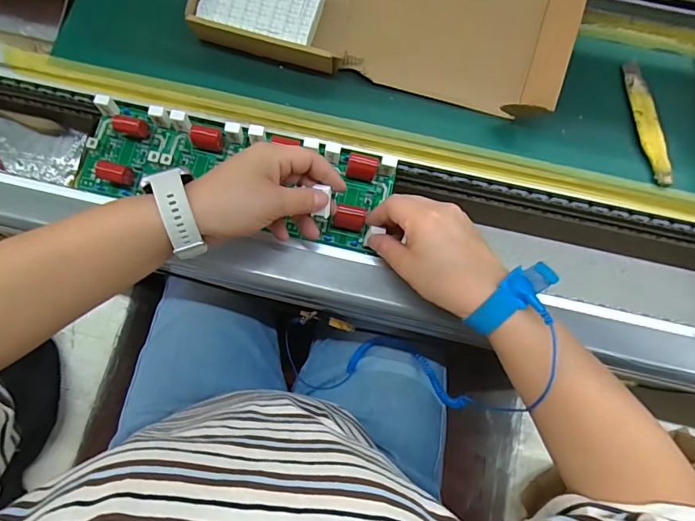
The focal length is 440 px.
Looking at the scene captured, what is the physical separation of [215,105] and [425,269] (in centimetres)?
25.6

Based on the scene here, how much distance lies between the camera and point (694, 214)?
43.3 centimetres

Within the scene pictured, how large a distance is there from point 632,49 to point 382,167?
0.289 meters

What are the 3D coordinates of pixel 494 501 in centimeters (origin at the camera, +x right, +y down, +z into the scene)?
(18.9, 31.6, 59.7)

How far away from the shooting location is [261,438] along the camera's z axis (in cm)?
29.0

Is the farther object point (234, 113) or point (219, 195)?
point (234, 113)

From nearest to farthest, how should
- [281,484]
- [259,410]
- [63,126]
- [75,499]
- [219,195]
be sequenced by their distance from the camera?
[75,499], [281,484], [219,195], [259,410], [63,126]

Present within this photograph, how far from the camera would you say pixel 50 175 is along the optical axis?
47.3 centimetres

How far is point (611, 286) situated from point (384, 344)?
266 mm

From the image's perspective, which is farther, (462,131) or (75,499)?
(462,131)

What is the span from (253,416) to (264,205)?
0.508ft

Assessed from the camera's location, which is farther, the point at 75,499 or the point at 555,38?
the point at 555,38

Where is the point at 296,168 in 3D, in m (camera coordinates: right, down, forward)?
(-0.040, -0.070, 0.333)

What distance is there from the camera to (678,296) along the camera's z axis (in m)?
0.543

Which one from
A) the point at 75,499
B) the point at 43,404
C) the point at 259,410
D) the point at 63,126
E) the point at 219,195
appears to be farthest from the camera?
the point at 43,404

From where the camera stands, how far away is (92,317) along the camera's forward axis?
577 millimetres

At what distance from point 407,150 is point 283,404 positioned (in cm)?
25.5

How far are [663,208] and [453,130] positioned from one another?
20.2 cm

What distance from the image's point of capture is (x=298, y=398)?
37.4 cm

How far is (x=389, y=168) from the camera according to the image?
0.407m

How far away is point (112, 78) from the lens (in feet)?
1.336

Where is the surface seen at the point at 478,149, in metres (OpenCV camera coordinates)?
(0.120, -0.104, 0.424)

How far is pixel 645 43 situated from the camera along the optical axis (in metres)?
0.472
